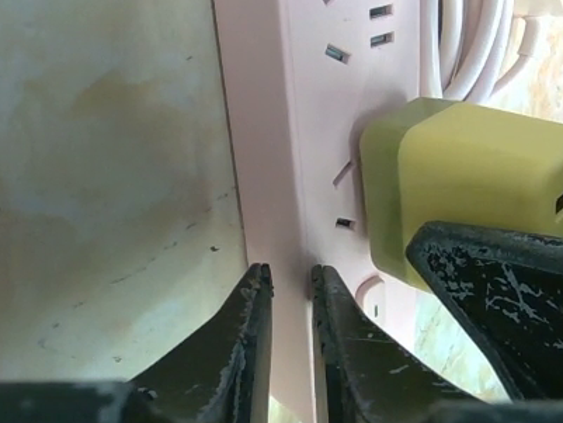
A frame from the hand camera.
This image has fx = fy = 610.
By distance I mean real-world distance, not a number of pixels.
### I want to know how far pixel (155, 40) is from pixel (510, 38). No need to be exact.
21 centimeters

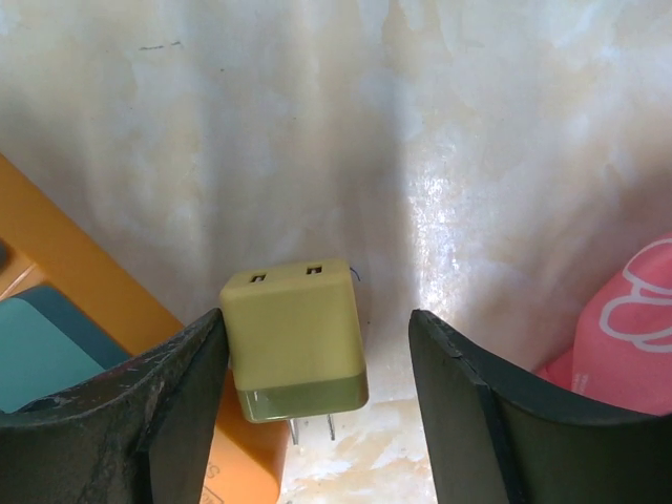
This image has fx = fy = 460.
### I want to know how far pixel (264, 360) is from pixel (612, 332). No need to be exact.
10 centimeters

